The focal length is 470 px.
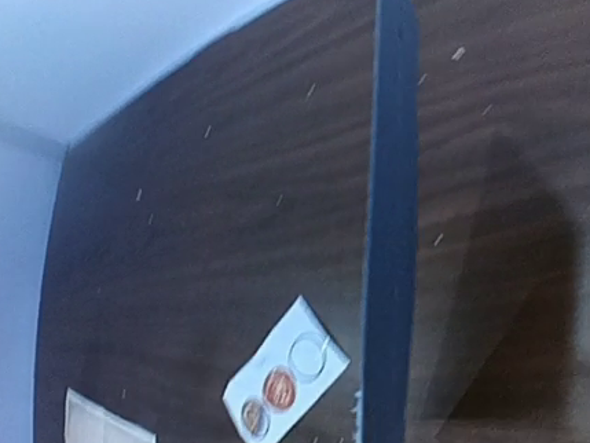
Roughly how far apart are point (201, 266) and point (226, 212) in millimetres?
56

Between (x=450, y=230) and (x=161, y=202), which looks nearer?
(x=450, y=230)

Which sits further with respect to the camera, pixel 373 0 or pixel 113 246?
pixel 113 246

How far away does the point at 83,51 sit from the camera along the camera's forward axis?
0.60 m

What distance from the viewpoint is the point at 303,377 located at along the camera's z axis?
0.32 m

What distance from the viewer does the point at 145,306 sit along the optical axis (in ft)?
1.60

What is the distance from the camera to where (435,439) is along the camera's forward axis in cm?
24.4

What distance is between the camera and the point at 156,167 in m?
0.55

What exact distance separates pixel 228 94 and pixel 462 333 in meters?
0.35

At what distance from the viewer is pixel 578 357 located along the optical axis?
20.4 cm

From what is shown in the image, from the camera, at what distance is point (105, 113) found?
2.434 feet

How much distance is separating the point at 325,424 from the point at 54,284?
59.5cm

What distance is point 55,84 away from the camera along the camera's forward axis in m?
0.68

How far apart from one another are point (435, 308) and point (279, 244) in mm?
145

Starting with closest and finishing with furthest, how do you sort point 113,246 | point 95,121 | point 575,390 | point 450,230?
1. point 575,390
2. point 450,230
3. point 113,246
4. point 95,121

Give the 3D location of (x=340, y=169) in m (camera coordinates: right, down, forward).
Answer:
(0.034, -0.039, 0.348)

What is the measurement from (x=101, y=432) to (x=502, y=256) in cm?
50.5

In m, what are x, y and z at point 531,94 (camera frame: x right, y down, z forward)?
(0.146, -0.082, 0.259)

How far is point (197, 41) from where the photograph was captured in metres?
0.57

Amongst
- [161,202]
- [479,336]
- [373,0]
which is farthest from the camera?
[161,202]

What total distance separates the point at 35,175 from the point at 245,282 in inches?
27.10

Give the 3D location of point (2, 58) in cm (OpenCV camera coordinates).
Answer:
(-46.4, -25.5, 60.7)

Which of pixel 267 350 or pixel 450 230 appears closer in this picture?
pixel 450 230
